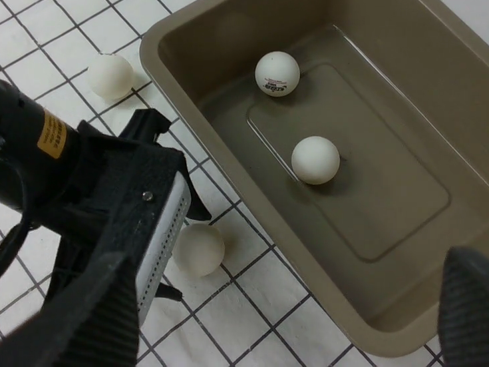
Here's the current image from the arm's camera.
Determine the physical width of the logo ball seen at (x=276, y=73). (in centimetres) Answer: 4.0
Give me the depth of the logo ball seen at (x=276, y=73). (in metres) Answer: 0.530
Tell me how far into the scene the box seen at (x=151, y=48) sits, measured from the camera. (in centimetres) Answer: 47.1
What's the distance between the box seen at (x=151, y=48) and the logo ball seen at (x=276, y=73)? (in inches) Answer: 4.5
